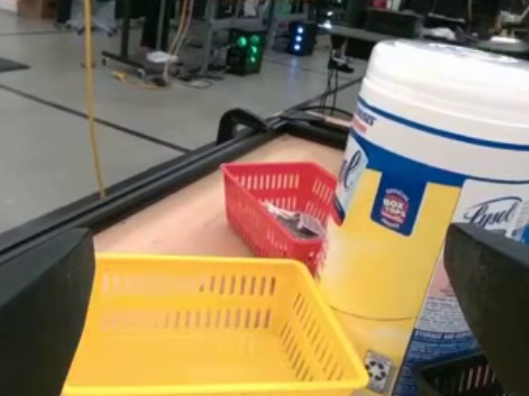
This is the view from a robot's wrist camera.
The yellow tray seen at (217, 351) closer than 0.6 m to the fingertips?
yes
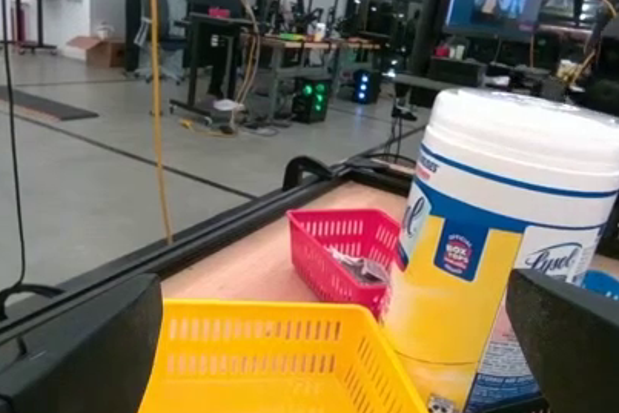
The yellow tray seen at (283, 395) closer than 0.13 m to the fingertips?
no
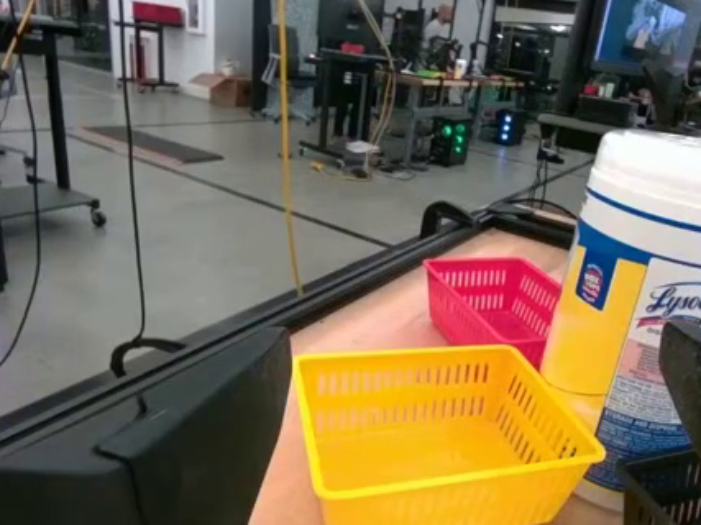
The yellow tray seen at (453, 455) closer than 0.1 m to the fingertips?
no
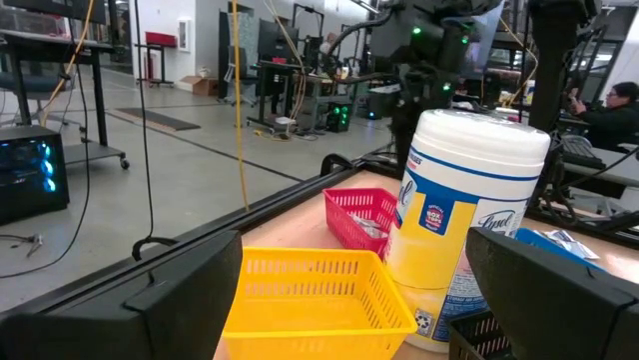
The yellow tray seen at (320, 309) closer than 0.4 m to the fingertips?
yes
